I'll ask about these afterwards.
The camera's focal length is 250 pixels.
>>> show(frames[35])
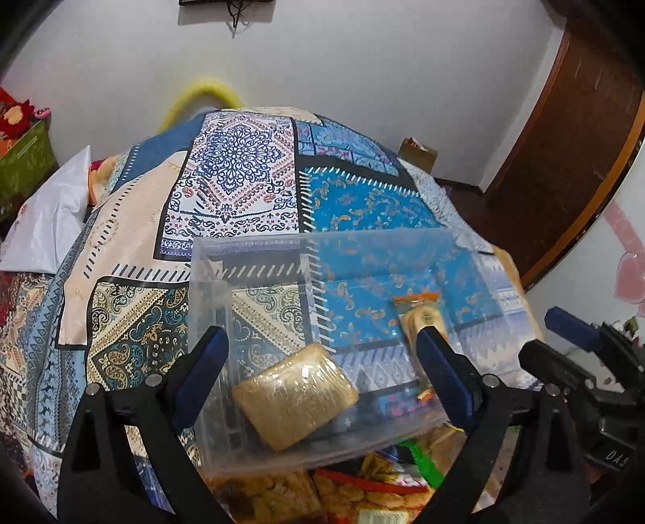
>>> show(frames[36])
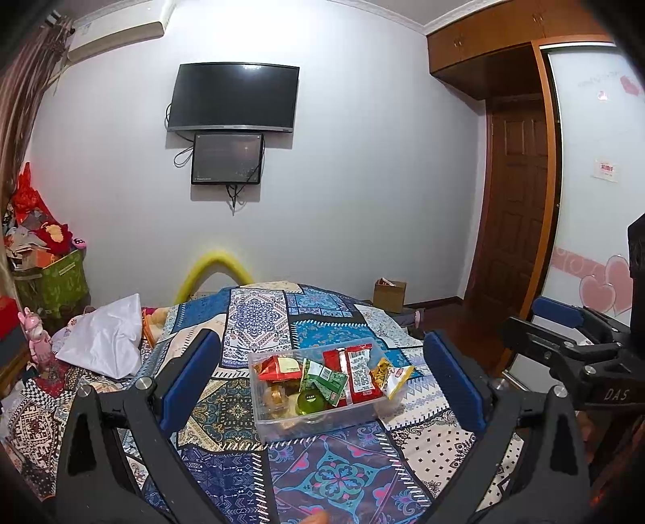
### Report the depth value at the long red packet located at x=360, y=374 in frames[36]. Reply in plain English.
Close to 14.8in.

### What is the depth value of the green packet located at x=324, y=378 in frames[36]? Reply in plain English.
It's about 14.0in away.

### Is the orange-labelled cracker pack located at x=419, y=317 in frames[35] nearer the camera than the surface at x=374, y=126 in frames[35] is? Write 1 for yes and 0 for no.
1

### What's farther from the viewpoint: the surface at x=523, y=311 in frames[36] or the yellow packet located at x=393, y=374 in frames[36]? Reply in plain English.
The surface at x=523, y=311 in frames[36], by depth.

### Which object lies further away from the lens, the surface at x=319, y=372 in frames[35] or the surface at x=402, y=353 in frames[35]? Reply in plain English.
The surface at x=402, y=353 in frames[35] is the more distant one.

